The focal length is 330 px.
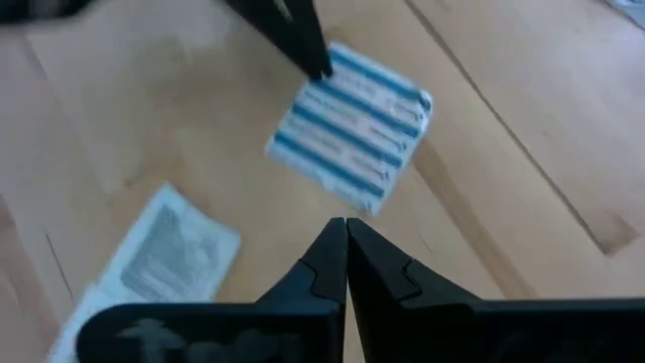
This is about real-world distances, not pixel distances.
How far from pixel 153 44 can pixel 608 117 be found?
21.9 centimetres

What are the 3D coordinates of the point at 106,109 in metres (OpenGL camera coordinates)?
(-0.109, 0.036, -0.166)

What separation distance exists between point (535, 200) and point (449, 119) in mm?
50

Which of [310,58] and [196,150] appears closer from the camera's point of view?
[310,58]

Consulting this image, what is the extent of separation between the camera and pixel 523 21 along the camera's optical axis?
15.5cm

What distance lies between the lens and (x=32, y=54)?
17.5cm

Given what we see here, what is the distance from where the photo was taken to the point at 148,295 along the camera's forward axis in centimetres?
14.6

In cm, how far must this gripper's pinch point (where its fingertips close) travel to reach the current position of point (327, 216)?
4.0

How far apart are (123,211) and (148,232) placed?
1.8 cm

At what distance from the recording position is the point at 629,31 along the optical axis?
5.90 inches

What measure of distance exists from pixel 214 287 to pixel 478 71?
0.509 ft

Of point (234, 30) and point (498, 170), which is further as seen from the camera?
point (234, 30)

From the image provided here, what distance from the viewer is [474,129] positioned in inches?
5.86

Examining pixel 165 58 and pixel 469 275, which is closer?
pixel 469 275

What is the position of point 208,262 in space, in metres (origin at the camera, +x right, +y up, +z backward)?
(-0.050, -0.036, -0.145)

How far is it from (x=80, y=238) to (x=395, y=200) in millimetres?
149

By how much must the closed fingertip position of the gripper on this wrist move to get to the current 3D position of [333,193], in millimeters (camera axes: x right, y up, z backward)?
(-5, 13, -40)

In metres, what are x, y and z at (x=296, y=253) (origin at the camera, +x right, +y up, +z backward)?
(-0.011, -0.032, -0.146)

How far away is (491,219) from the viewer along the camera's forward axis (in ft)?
0.47

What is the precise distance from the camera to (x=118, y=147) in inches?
6.36

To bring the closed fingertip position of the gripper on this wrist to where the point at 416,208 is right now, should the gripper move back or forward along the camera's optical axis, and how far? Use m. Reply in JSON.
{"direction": "forward", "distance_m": 0.036}

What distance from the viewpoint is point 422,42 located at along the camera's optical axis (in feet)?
0.52

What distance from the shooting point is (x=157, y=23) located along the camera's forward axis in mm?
171

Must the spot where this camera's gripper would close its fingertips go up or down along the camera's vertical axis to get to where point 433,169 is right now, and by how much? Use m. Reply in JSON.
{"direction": "up", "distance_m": 0.024}

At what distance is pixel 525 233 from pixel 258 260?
11.6 cm
